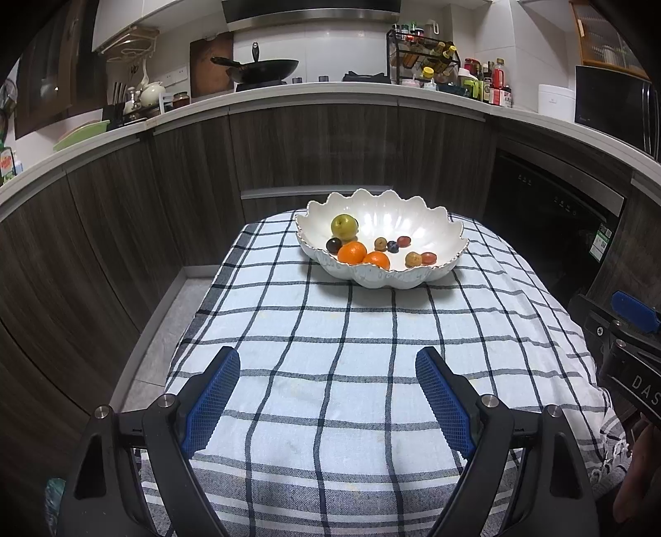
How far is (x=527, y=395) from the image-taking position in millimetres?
200

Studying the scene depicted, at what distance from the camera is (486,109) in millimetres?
625

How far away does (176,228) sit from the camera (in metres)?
0.971

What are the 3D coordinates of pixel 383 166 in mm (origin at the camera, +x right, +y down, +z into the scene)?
(199, -413, 832)

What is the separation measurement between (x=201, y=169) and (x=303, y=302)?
79.5cm

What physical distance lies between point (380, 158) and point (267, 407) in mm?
848

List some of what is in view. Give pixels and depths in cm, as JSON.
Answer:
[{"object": "white counter", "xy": [314, 89], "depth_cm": 63.7}, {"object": "green apple", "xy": [344, 226], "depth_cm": 43.2}, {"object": "checked tablecloth", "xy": [330, 330], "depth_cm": 30.6}, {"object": "wok", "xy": [264, 68], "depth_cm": 72.3}, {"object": "white scalloped bowl", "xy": [438, 231], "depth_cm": 43.4}]

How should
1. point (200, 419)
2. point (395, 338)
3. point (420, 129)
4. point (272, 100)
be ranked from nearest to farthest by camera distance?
point (200, 419), point (395, 338), point (272, 100), point (420, 129)

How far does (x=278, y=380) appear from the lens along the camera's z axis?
9.79 inches

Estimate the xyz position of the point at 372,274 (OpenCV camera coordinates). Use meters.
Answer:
(0.054, -0.008, 0.304)

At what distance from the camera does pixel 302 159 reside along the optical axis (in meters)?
0.820

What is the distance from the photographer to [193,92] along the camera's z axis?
979 mm

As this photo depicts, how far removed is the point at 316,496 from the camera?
15.4cm

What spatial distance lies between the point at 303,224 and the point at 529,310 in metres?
0.392

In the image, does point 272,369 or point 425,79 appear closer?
point 272,369

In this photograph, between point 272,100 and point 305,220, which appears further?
point 272,100

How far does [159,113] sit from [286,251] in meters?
1.257

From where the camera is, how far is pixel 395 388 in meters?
0.239
